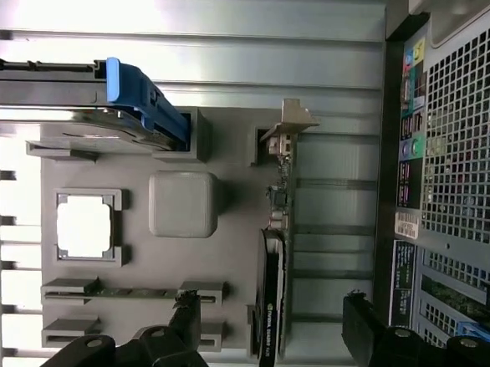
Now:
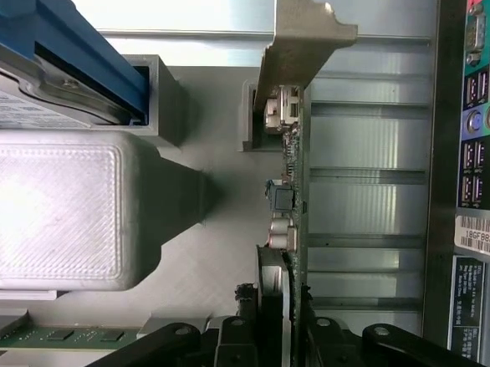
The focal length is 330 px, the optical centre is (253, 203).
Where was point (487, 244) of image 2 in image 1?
[409, 230]
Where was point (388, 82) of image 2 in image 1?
[351, 118]
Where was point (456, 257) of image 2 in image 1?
[395, 240]
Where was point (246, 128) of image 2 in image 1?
[253, 151]
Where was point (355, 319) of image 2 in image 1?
[330, 285]
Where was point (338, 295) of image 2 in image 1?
[315, 268]
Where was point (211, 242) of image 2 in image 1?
[226, 229]
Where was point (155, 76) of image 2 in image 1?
[195, 120]
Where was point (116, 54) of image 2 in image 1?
[177, 113]
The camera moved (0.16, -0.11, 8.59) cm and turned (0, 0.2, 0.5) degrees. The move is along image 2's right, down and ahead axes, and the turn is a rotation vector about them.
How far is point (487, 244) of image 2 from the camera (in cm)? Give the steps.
Same point in image 1: (409, 230)
Lens distortion: small
With the camera's turn undone = (409, 230) rotated by (0, -0.2, -0.5) degrees = (408, 229)
Parallax in x = 408 - 487 = -79 px
Pixels from centre = 408 - 253 = 155 px
Depth = (focal length × move right - pixels from centre × move ahead) / parallax = (330 × 0.16 - 155 × 8.59) / (-79) = (52.8 - 1331.45) / (-79) = -1278.65 / (-79) = 16.2 cm
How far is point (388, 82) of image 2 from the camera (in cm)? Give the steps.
Same point in image 1: (351, 118)
Lens distortion: small
With the camera's turn undone = (351, 118) rotated by (0, -0.2, -0.5) degrees = (349, 117)
Parallax in x = 349 - 388 = -39 px
Pixels from centre = 349 - 253 = 96 px
Depth = (focal length × move right - pixels from centre × move ahead) / parallax = (330 × 0.16 - 96 × 8.59) / (-39) = (52.8 - 824.64) / (-39) = -771.84 / (-39) = 19.8 cm
